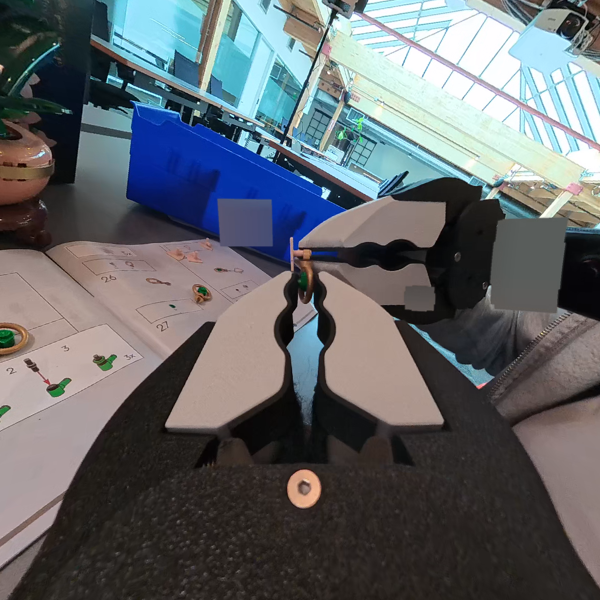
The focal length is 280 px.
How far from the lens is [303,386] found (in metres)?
0.23

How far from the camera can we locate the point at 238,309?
0.10 meters

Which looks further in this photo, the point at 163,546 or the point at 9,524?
the point at 9,524

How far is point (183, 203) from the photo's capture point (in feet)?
1.14

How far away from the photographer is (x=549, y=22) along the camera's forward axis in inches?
95.98

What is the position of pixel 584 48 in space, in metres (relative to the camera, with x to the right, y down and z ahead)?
(2.627, -2.326, 2.498)

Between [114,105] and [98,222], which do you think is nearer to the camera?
[98,222]

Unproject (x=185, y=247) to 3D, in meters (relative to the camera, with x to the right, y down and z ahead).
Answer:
(-0.133, -0.062, 0.328)

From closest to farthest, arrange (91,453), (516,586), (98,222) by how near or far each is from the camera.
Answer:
(516,586)
(91,453)
(98,222)

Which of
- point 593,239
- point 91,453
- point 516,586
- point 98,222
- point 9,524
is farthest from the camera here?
point 98,222

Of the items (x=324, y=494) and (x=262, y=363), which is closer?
(x=324, y=494)

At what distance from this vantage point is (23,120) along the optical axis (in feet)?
0.82

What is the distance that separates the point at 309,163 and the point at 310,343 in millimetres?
1481

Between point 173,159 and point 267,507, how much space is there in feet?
1.17

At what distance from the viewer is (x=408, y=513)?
0.154 feet

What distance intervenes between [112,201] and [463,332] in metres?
0.42

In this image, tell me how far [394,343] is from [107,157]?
1.789ft

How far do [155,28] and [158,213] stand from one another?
5529mm

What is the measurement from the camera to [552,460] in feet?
0.62

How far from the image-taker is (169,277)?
26.7 cm

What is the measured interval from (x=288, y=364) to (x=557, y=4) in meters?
4.29

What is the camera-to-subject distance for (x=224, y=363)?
8.1 centimetres

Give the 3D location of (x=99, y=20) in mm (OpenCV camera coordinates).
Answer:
(-1635, -2287, 2270)
